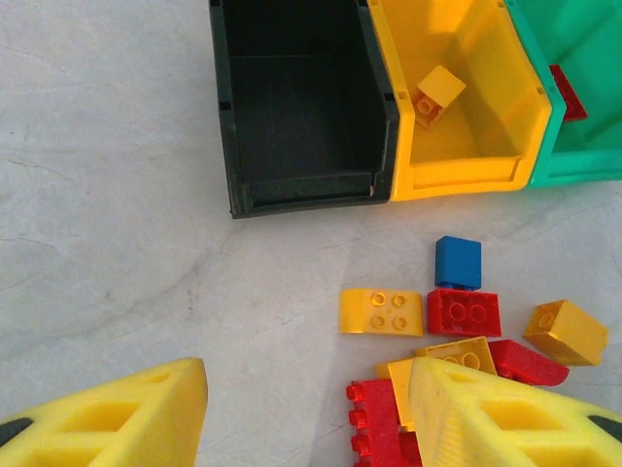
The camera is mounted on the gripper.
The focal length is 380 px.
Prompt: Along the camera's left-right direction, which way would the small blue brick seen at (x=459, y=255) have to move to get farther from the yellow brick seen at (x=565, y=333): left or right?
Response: left

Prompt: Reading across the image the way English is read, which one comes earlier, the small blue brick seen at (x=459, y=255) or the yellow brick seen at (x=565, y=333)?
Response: the small blue brick

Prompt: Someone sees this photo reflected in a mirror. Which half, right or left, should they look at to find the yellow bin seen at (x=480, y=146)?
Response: left

